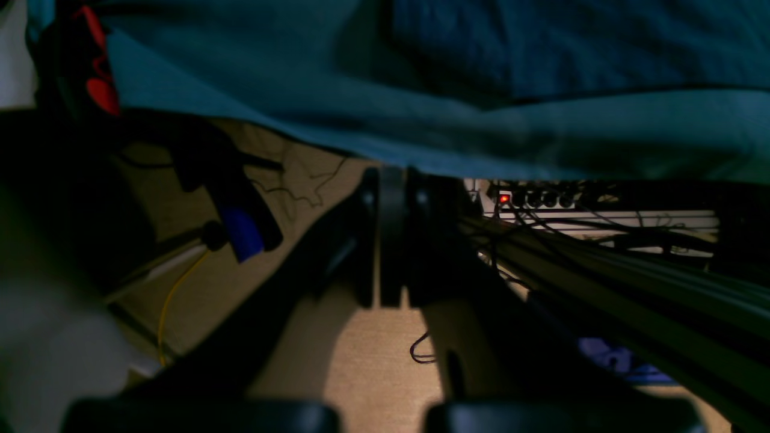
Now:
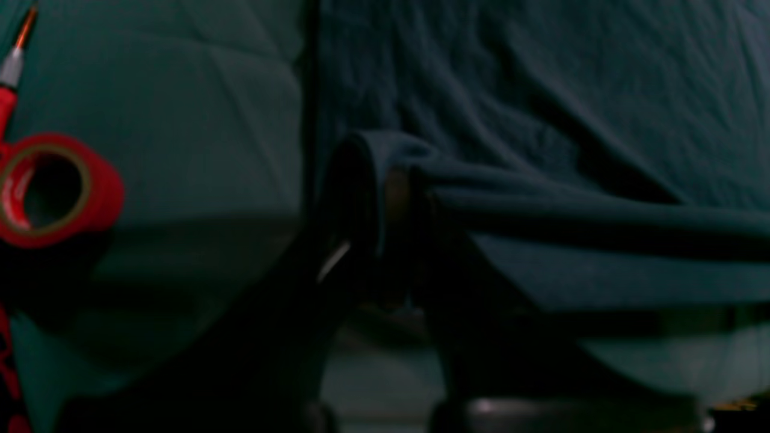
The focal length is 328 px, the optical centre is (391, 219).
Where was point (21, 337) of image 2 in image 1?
[121, 45]
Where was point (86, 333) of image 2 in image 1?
[162, 44]
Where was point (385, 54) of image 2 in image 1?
out of view
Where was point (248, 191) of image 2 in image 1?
out of view
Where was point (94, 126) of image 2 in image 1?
out of view
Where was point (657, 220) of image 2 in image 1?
out of view
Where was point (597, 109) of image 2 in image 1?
out of view
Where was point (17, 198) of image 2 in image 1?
out of view
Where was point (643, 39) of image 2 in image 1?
out of view
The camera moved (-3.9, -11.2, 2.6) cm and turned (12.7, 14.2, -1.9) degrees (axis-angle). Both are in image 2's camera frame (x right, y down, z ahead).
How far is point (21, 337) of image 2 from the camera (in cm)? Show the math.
Same point in image 1: (121, 45)
Lens distortion: too large to triangulate
Depth by eye ≈ 12.8 cm
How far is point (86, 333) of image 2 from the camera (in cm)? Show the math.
Same point in image 1: (162, 44)
Lens distortion: small
Without the rotation = (162, 44) rotated by (-12.7, -14.2, 1.9) degrees = (54, 91)
Parallax in y = 91 - 333 = -242 px
Pixels from centre = 91 - 219 = -128 px
Depth = (focal length × move down - pixels from centre × move ahead) / parallax = (328 × (-11.2) - (-128) × 2.6) / (-242) = (-3673.6 - (-332.8)) / (-242) = -3340.8 / (-242) = 13.8 cm
